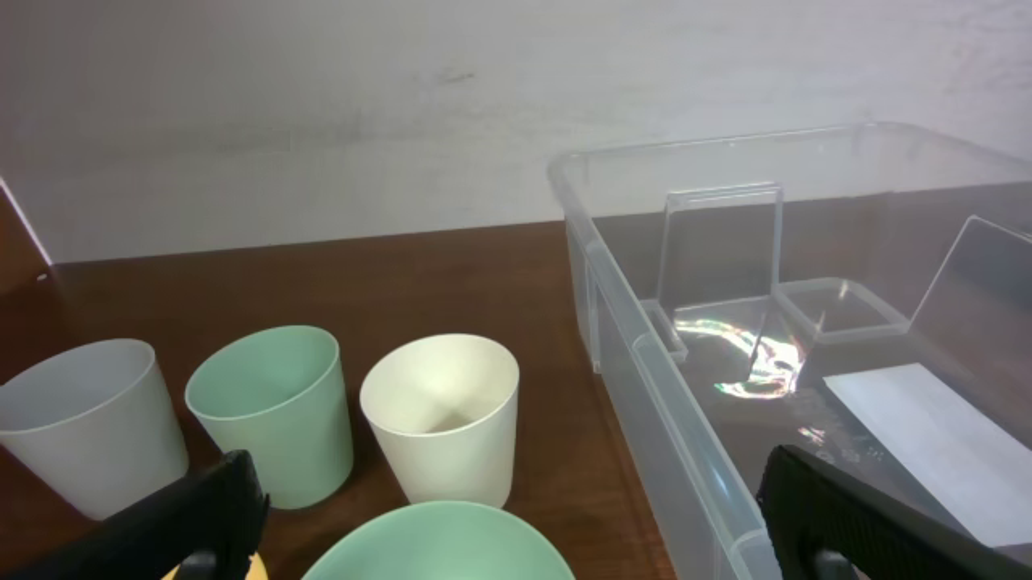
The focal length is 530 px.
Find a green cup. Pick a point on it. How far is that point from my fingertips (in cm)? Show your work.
Where the fingertips would meet: at (512, 476), depth: about 9.5 cm
Green cup: at (287, 424), depth: about 25.6 cm
Forward = object depth - fingertip depth = 25.6 - 9.5 = 16.1 cm
Right of the fingertips: about -11.2 cm
Down from the fingertips: about 3.2 cm
Distance = sqrt(forward^2 + right^2 + down^2) = sqrt(16.1^2 + (-11.2)^2 + 3.2^2) = 19.9 cm
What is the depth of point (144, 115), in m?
0.562
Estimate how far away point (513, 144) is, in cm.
59.2
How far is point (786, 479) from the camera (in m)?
0.089
